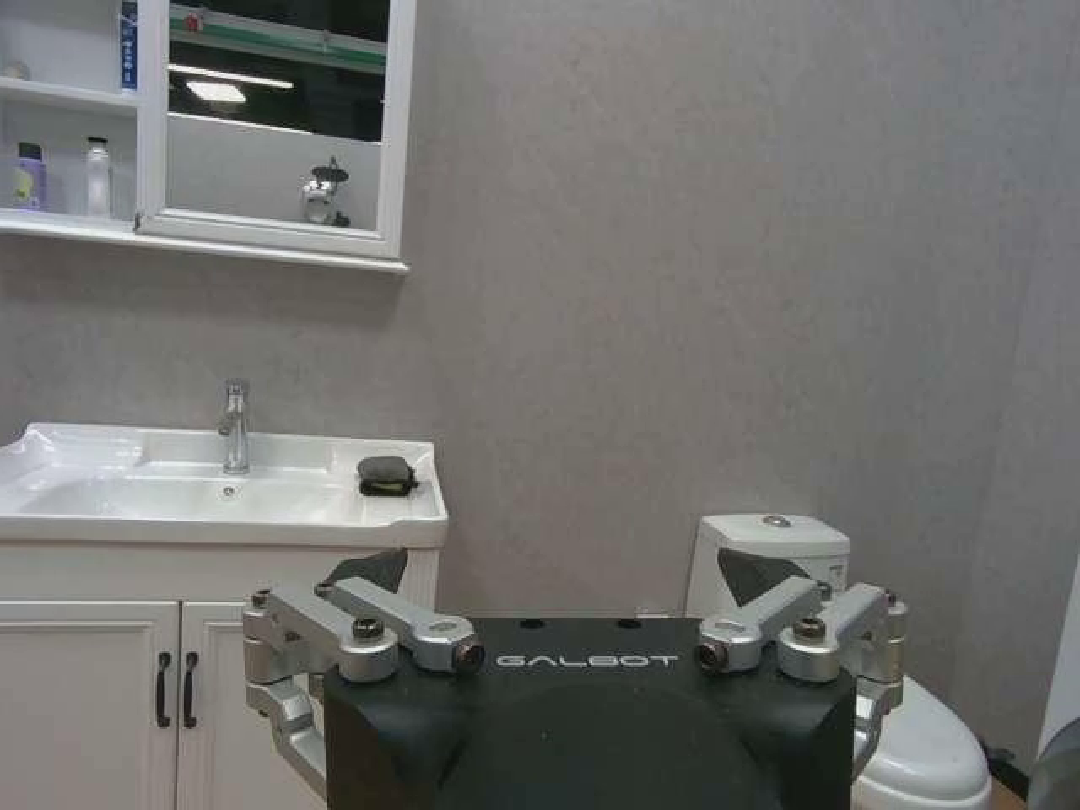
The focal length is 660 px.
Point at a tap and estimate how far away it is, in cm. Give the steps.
Location: (233, 422)
Edge pixels: (233, 378), (233, 473)
Apparent span = 473 - 378 = 95 px
True span ≈ 19.2 cm
Distance = focal length * true span / apparent span = 660 * 19.2 / 95 = 133.4 cm
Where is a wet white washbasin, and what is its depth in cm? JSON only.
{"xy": [76, 481], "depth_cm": 118.1}
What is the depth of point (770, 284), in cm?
158.5
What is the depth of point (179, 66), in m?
1.163
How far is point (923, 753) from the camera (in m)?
1.140
